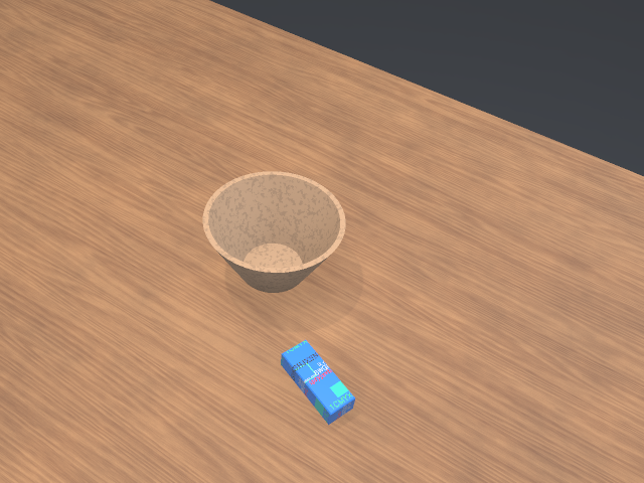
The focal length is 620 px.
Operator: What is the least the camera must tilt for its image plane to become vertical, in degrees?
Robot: about 47°
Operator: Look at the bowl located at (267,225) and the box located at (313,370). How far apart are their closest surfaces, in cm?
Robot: about 5 cm
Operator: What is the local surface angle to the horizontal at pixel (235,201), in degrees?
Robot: about 65°
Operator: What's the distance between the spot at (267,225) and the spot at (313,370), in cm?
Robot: about 15 cm
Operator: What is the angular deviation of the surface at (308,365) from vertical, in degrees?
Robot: about 90°
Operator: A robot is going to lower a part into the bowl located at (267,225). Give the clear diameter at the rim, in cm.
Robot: about 11 cm
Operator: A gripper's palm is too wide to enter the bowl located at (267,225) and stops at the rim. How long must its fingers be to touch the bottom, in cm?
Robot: about 6 cm
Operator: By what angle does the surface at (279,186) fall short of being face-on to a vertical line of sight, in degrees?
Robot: about 66°
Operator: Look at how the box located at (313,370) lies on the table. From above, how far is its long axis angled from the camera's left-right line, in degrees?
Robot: about 53°
